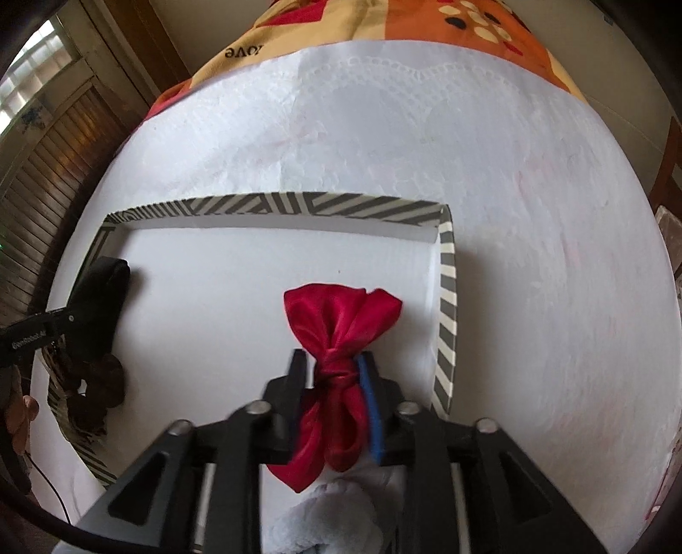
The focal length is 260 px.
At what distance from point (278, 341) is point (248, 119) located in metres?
0.205

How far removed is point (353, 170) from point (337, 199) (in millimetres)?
58

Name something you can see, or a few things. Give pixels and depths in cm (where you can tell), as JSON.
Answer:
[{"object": "brown leopard-print scrunchie", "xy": [98, 388]}, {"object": "red satin bow scrunchie", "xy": [341, 323], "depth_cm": 12.3}]

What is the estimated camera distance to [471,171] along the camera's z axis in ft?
0.519

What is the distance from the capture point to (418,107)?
6.45 inches

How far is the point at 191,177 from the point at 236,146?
0.196 ft

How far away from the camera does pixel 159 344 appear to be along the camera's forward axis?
16.2cm

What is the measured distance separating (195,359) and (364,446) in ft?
0.383

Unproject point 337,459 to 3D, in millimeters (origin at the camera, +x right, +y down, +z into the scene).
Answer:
(4, 72, 96)

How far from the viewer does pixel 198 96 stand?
0.228m

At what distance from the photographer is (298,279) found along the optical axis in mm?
159

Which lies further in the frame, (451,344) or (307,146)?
(307,146)

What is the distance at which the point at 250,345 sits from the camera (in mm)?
148

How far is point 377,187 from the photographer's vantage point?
17.4cm

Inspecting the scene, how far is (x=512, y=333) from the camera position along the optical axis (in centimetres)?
12.1

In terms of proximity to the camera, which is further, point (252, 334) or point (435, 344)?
point (252, 334)

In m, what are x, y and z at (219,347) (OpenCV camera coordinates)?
(-0.069, 0.036, 0.152)

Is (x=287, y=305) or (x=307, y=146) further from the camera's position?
(x=307, y=146)
